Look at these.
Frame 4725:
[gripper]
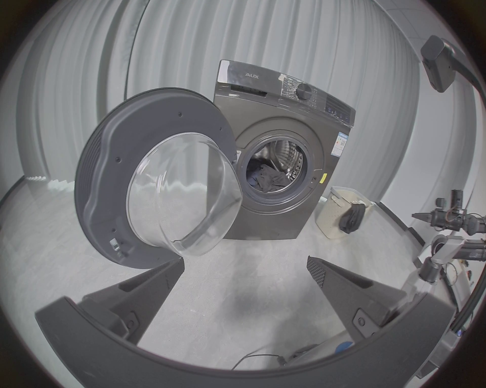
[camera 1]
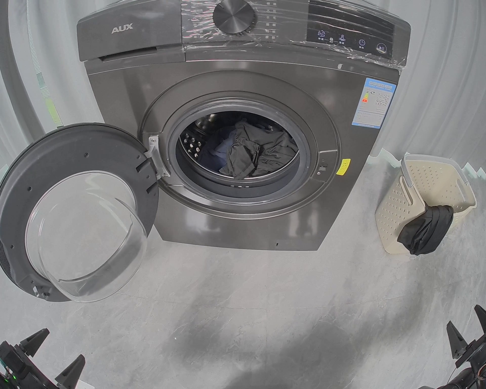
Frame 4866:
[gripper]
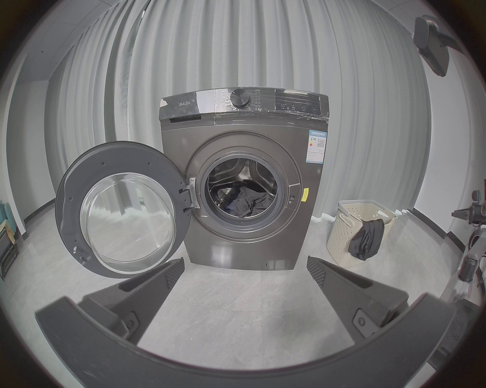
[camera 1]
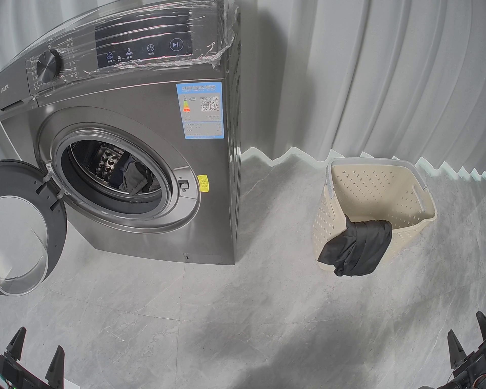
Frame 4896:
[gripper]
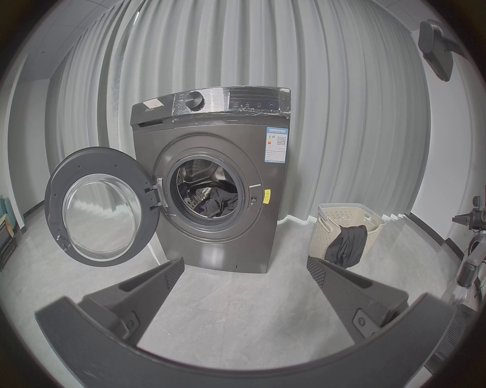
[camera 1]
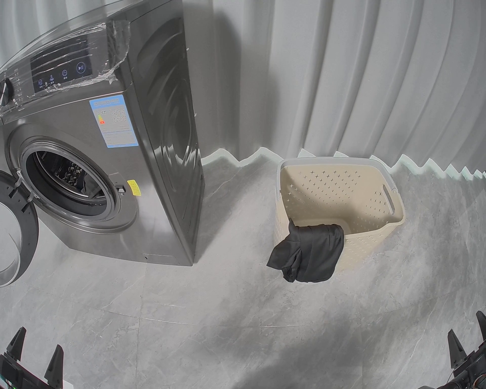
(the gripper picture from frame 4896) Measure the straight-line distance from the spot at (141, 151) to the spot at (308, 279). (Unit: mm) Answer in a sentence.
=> Measured in 3D, the distance from the spot at (141, 151) to the spot at (308, 279) is 1030 mm.
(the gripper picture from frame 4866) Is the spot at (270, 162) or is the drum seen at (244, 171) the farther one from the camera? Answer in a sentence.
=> Of the spot at (270, 162) and the drum seen at (244, 171), the more distant from the viewpoint is the drum seen at (244, 171).
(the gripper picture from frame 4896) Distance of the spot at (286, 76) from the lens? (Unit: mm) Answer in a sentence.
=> The range from the camera to the spot at (286, 76) is 706 mm.
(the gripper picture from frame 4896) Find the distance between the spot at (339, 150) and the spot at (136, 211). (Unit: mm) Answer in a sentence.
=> Measured point to point, the spot at (339, 150) and the spot at (136, 211) are 1304 mm apart.
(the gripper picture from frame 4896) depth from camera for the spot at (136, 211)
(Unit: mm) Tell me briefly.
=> The scene depth at the spot at (136, 211) is 415 mm.
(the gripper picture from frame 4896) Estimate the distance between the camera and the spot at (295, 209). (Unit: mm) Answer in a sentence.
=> The range from the camera to the spot at (295, 209) is 1153 mm.
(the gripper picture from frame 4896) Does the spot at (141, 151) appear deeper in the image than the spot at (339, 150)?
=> no
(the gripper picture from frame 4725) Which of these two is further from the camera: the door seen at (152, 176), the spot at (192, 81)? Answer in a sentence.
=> Comparing how far the door seen at (152, 176) and the spot at (192, 81) are from the camera, the farther is the spot at (192, 81).
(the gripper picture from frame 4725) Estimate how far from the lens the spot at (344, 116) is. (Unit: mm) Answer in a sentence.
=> Measured from the camera, the spot at (344, 116) is 415 mm away.
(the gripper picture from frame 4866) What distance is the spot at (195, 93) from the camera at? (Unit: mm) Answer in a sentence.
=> Measured from the camera, the spot at (195, 93) is 355 mm away.
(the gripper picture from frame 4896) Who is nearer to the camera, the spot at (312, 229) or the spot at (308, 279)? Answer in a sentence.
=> Of the spot at (312, 229) and the spot at (308, 279), the camera is closer to the spot at (308, 279).
